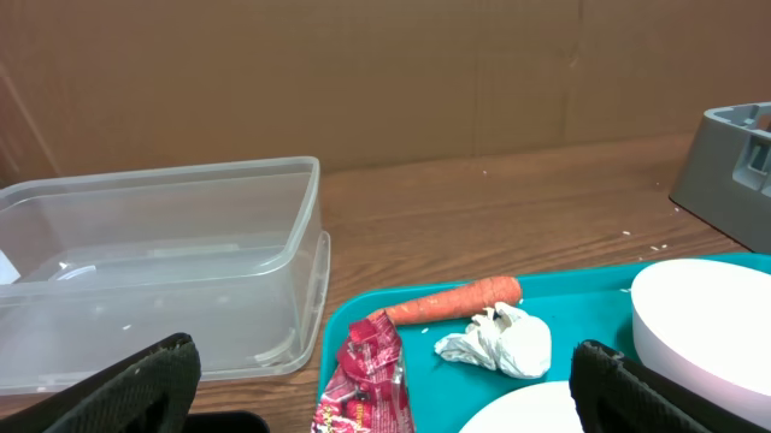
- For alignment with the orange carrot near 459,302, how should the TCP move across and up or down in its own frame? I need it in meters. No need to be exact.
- You'd move 0.06 meters to the right and 0.13 meters down.
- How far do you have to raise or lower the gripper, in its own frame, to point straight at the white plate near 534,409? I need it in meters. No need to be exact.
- The up/down move of the end effector in its own frame that lines it up with the white plate near 534,409 is 0.14 meters down.
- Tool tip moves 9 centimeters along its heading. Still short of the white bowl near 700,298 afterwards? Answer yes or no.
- yes
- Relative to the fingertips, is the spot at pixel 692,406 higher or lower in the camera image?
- In the camera image, the spot at pixel 692,406 appears lower than the fingertips.
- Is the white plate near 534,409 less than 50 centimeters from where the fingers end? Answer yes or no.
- yes
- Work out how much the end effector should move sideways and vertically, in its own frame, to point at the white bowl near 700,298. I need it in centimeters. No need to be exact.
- The alignment correction needed for the white bowl near 700,298 in the gripper's own frame is 21 centimeters to the right and 9 centimeters down.
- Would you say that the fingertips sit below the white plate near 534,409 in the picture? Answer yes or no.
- No.
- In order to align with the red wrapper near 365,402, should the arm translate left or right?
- I'm going with left.
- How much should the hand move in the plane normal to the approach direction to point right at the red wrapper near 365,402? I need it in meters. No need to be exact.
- The alignment correction needed for the red wrapper near 365,402 in the gripper's own frame is 0.01 meters to the left and 0.14 meters down.
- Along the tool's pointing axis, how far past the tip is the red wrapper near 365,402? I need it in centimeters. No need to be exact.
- 10 centimeters ahead.
